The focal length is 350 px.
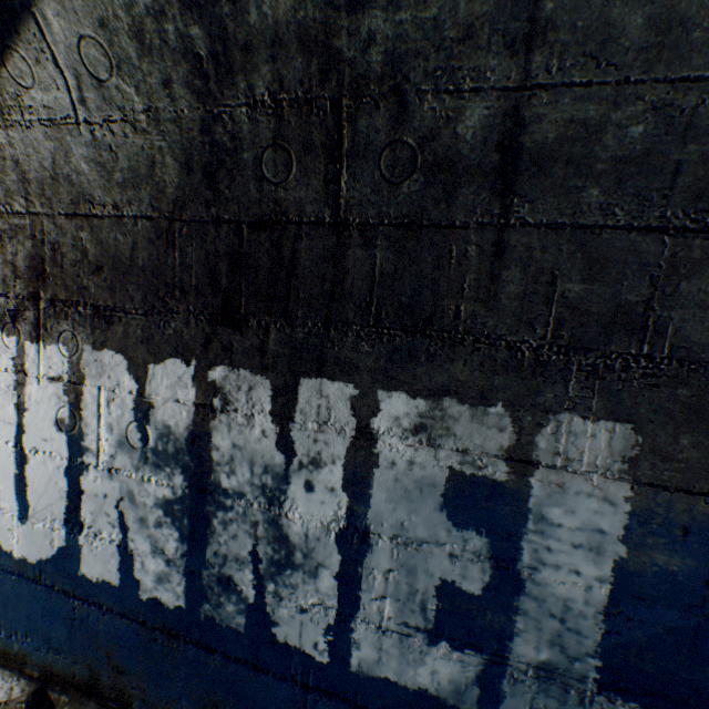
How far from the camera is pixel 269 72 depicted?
1021 millimetres

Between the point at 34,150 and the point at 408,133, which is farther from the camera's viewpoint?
the point at 34,150

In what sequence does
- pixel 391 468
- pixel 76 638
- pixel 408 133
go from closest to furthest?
pixel 408 133
pixel 391 468
pixel 76 638

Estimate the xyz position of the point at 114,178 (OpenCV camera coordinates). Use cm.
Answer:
(-88, -64, 130)

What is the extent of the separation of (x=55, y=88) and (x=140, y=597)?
1.95m

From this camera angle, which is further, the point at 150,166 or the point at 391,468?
the point at 150,166

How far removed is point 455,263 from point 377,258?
0.78 ft

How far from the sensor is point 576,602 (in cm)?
104

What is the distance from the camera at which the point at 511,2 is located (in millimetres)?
812

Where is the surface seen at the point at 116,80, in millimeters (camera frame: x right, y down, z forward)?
(-771, -890, 1150)

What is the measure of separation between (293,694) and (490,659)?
29.6 inches

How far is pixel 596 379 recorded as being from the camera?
0.99 metres

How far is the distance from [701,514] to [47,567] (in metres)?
2.47

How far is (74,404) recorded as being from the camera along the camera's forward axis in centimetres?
149

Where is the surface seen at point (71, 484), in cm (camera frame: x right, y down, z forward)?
(-122, 56, 153)

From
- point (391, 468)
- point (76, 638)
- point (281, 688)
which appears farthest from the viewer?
point (76, 638)

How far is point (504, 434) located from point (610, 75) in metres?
0.94

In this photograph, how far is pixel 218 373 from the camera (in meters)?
1.30

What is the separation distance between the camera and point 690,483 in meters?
0.95

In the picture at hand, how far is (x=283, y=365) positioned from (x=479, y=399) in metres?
0.65

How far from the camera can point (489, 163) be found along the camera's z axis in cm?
97

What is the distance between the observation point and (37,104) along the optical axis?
126 cm

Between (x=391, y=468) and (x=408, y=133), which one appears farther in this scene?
(x=391, y=468)
